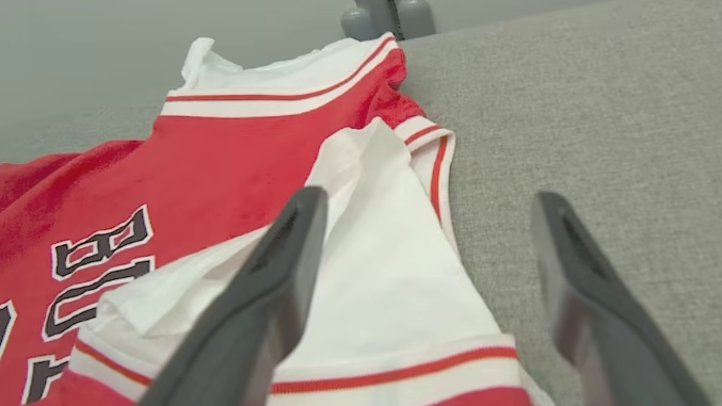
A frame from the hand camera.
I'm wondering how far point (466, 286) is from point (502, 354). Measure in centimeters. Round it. approx 3 cm
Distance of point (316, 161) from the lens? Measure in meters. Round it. It's 0.23 m away.
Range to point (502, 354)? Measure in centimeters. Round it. About 15 cm.
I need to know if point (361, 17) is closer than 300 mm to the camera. No
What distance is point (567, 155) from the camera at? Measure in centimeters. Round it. Estimated at 21 cm.
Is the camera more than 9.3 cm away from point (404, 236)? Yes
